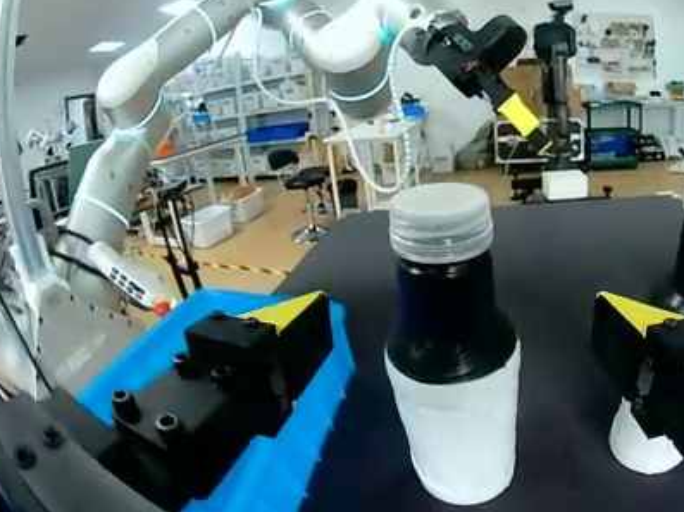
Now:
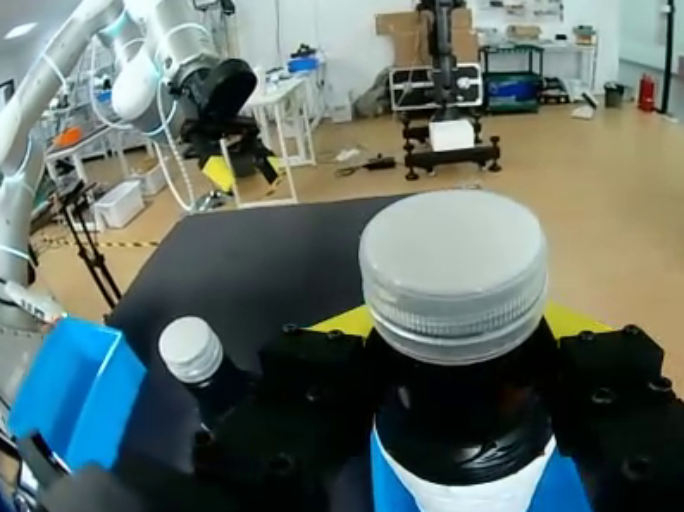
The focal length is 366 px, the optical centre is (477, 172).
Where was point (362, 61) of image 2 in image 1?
[463, 114]
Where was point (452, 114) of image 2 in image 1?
[565, 164]
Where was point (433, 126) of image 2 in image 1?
[546, 175]
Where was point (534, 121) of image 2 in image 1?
[635, 176]
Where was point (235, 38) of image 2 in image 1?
hidden
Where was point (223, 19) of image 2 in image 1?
hidden
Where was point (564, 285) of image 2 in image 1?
out of view
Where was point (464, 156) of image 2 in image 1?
[578, 204]
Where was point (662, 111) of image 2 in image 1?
out of view
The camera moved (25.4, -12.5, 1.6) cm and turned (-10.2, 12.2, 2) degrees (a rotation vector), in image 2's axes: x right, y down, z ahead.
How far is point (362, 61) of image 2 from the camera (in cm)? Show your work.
Match in image 1: (463, 114)
Lens distortion: too large to triangulate
Estimated depth ≈ 401.7 cm
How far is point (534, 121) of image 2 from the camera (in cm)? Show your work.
Match in image 1: (635, 176)
Lens distortion: too large to triangulate
Estimated depth ≈ 366.7 cm
